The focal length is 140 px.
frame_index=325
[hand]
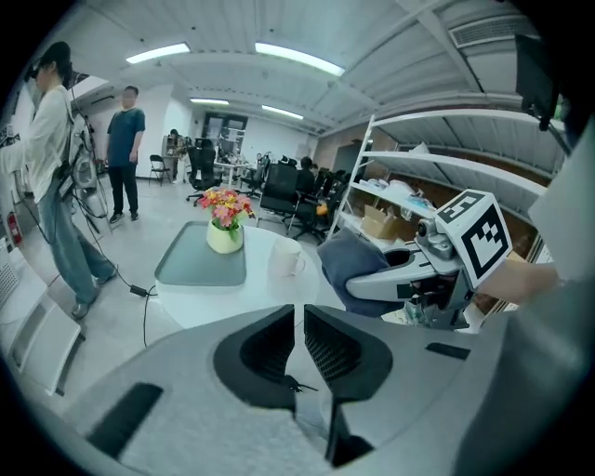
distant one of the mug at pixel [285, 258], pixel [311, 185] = pixel [311, 185]
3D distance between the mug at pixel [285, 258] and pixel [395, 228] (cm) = 134.1
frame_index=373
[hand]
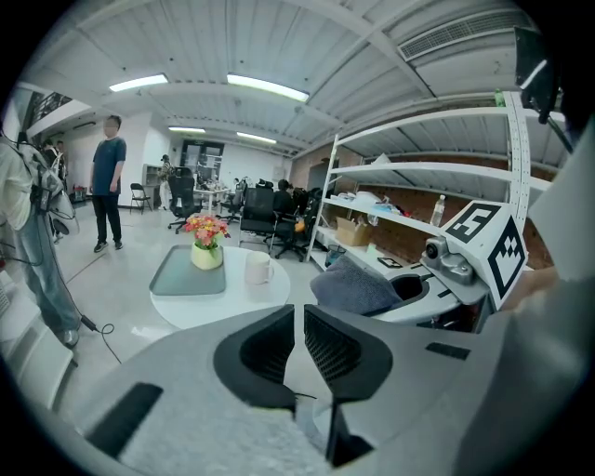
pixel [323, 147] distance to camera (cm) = 334.2
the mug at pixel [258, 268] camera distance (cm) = 43.3
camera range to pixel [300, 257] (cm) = 218.1
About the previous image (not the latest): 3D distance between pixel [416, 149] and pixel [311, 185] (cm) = 154.4
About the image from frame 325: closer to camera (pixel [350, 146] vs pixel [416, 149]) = pixel [416, 149]
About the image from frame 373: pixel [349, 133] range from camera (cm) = 229.4
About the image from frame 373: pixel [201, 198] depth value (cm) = 223.7
